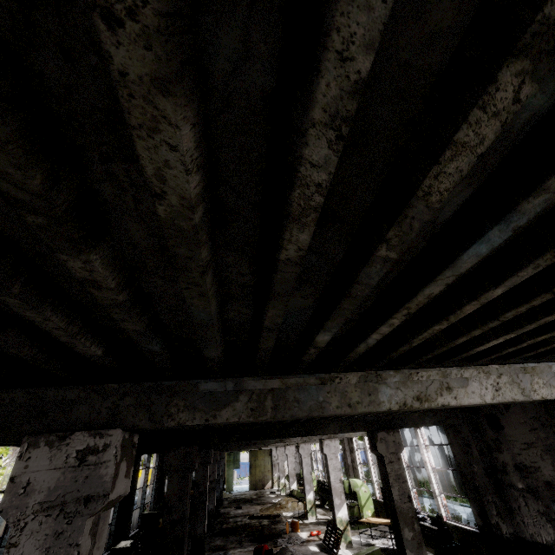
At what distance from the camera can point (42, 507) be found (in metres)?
2.27

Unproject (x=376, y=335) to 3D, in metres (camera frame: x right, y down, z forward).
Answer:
(0.94, 0.54, 2.62)

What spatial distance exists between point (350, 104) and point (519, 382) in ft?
13.9

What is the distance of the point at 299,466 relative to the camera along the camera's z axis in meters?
33.1

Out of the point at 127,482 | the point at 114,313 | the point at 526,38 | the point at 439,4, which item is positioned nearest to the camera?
the point at 526,38

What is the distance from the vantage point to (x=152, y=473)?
15.8m

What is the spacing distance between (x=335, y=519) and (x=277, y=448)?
59.3ft

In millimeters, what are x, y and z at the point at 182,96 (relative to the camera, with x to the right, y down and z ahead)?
(-276, -525, 806)

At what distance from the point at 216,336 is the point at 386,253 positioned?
5.02ft

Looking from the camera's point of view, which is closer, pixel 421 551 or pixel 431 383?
pixel 431 383

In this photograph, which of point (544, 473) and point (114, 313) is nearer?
point (114, 313)

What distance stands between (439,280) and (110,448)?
10.1 feet

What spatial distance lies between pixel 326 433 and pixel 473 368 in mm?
6191

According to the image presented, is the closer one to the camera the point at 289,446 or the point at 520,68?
the point at 520,68

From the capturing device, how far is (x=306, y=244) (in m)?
1.38

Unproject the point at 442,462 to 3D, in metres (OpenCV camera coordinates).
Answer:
(14.17, 15.88, 23.80)

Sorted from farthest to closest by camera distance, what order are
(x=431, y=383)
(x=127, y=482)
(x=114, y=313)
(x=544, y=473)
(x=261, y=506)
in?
1. (x=261, y=506)
2. (x=544, y=473)
3. (x=431, y=383)
4. (x=127, y=482)
5. (x=114, y=313)

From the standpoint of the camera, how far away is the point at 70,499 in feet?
7.61

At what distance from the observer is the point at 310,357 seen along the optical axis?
3.11 m

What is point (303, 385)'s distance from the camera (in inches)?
120

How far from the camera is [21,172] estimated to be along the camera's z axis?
0.93m

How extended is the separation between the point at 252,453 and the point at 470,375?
3654 centimetres

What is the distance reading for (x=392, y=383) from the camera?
3.21m
